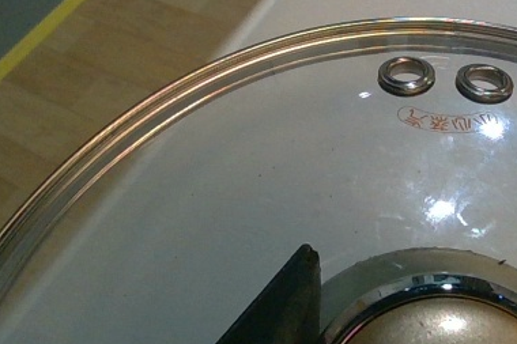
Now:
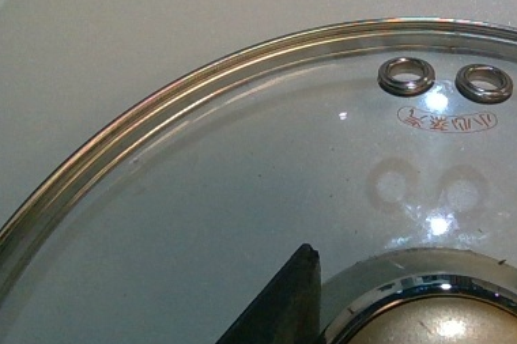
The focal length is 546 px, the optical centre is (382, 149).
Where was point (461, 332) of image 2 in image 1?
moved
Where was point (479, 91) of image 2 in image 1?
moved
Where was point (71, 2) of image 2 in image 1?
hidden
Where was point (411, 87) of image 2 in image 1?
moved
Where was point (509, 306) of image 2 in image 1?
on the gripper
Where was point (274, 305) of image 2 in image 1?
on the gripper
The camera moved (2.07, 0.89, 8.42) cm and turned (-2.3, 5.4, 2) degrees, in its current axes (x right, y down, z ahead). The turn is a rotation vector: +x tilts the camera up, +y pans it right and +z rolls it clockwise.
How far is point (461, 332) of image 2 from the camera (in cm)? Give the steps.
Match in image 1: it moved, so can't triangulate
Depth ≈ 7.9 cm
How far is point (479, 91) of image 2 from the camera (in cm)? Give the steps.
Match in image 1: it moved, so can't triangulate
Depth ≈ 15.6 cm
